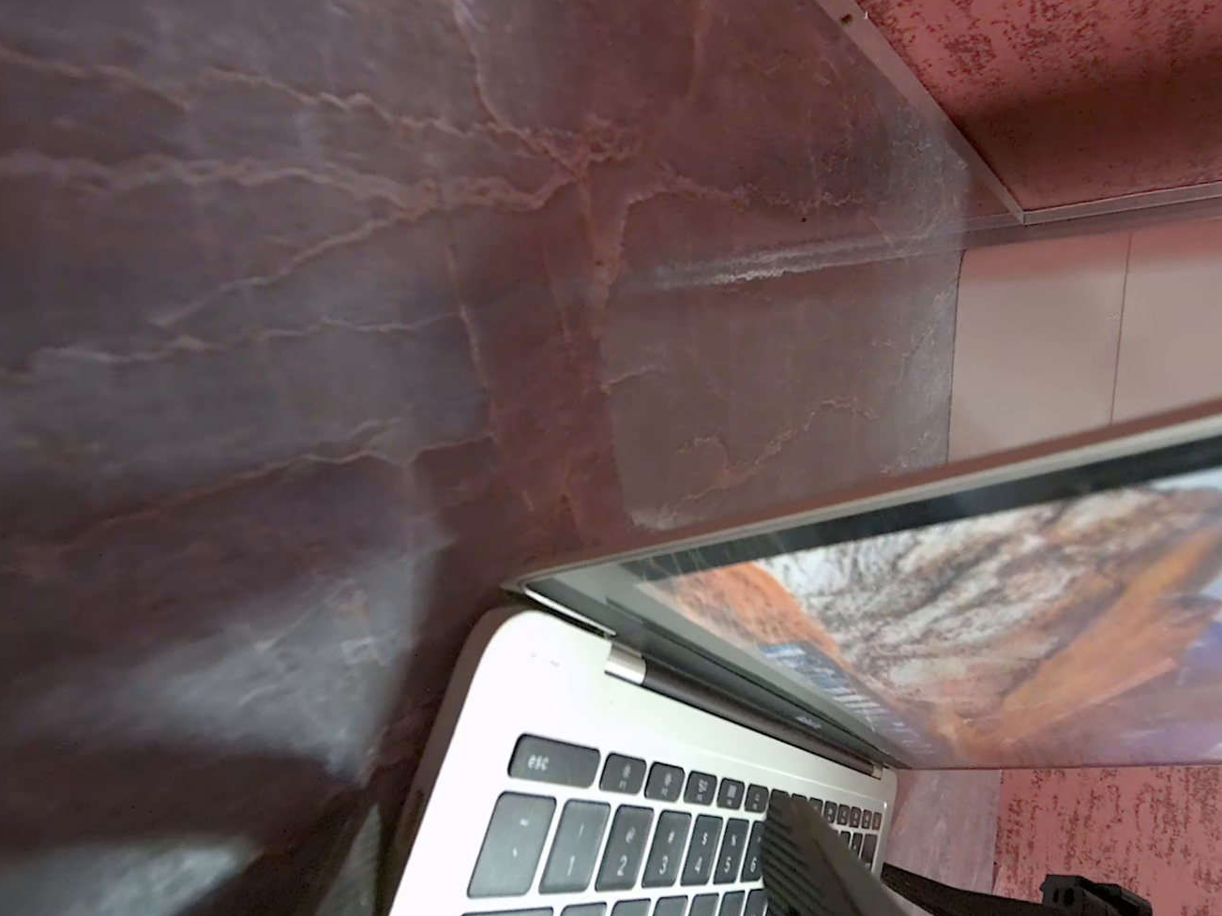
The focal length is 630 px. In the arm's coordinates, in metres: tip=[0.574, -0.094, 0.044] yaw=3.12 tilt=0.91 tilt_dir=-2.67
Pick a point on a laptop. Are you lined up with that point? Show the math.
Laptop: at (1195, 584)
Going straight down, the gripper lands at: (497, 787)
Offset right in the picture ≈ 0.062 m
Offset up in the picture ≈ 0.034 m
Picture right, in the arm's axes = (cos(yaw), sin(yaw)) = (cos(3.12), sin(3.12)) = (-1.000, 0.022)
Picture up, in the arm's axes = (-sin(yaw), cos(yaw)) = (-0.022, -1.000)
Move = offset right × picture right + offset up × picture up = 0.062 × (-1.000, 0.022) + 0.034 × (-0.022, -1.000) = (-0.063, -0.033) m
New position = tip + move = (0.574, -0.094) + (-0.063, -0.033) = (0.511, -0.127) m
Length of the move = √((-0.063)² + (-0.033)²) = 0.071 m
Lined up (within 0.02 m)? 0.071 ≥ 0.02, so no
